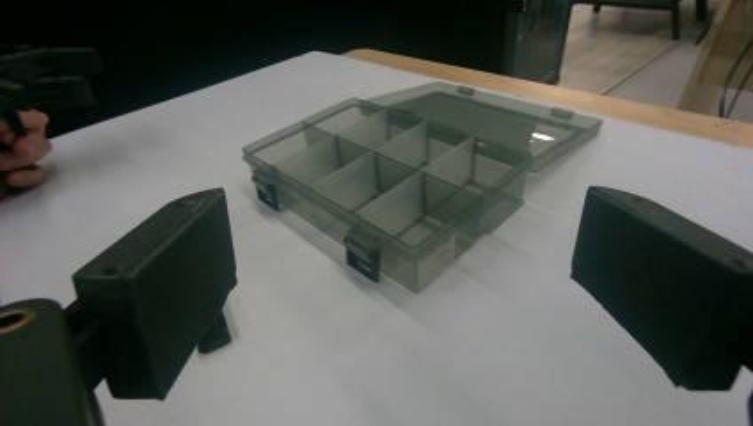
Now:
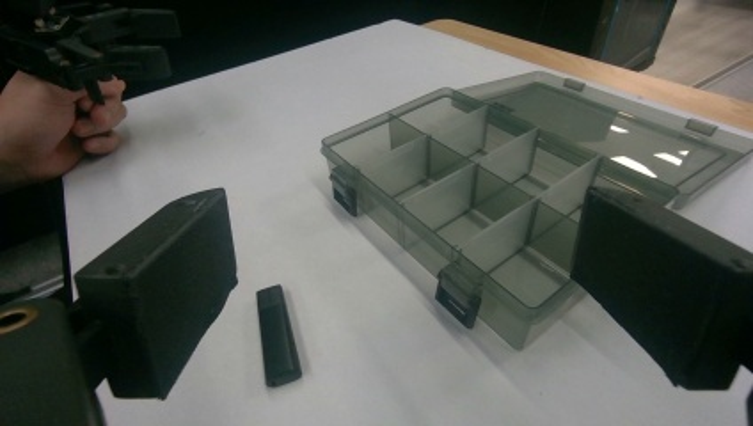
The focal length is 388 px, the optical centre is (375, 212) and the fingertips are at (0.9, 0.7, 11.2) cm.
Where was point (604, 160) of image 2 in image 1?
[479, 139]
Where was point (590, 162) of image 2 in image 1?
[465, 142]
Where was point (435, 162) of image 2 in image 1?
[346, 158]
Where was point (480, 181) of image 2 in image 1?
[382, 168]
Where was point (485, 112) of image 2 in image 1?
[386, 114]
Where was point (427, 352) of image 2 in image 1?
[340, 306]
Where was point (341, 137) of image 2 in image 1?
[261, 144]
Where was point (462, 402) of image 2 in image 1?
[370, 338]
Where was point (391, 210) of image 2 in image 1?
[304, 195]
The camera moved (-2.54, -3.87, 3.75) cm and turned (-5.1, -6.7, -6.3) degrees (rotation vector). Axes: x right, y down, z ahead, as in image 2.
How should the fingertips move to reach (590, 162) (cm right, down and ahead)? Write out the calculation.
Same point in image 1: (465, 142)
Lens distortion: small
Corrected for the turn = (465, 142) rotated by (5.1, 6.7, 6.3) degrees = (526, 116)
Parallax in x = 526 - 590 = -64 px
Pixels from centre = 526 - 375 = 151 px
Depth = (focal length · move right - pixels from centre · move ahead) / parallax = (388 · (-2.54) - 151 · 3.75) / (-64) = (-985.52 - 566.25) / (-64) = -1551.77 / (-64) = 24.2 cm
Right of the camera = (x - centre x) · depth / focal length = (590 - 375) · 24.2 / 388 = 13.4 cm
Down from the camera = (y - centre y) · depth / focal length = (162 - 212) · 24.2 / 388 = -3.1 cm
From the fingertips = (right, down, depth) - fingertips = (13.4, -3.1, 24.2) - (0.9, 0.7, 11.2) = (12.5, -3.8, 13.0) cm
Would closing now pinch that exact spot? no
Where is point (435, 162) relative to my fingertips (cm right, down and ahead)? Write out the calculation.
Same point in image 1: (346, 158)
Lens distortion: small
Corrected for the turn = (346, 158) rotated by (5.1, 6.7, 6.3) degrees = (399, 122)
Parallax in y = 122 - 162 = -40 px
Pixels from centre = 122 - 212 = -90 px
Depth = (focal length · move down - pixels from centre · move ahead) / parallax = (388 · (-3.87) - (-90) · 3.75) / (-40) = (-1501.56 - (-337.5)) / (-40) = -1164.06 / (-40) = 29.1 cm
Right of the camera = (x - centre x) · depth / focal length = (435 - 375) · 29.1 / 388 = 4.5 cm
Down from the camera = (y - centre y) · depth / focal length = (162 - 212) · 29.1 / 388 = -3.8 cm
From the fingertips = (right, down, depth) - fingertips = (4.5, -3.8, 29.1) - (0.9, 0.7, 11.2) = (3.6, -4.5, 17.9) cm
Would closing now pinch that exact spot? no
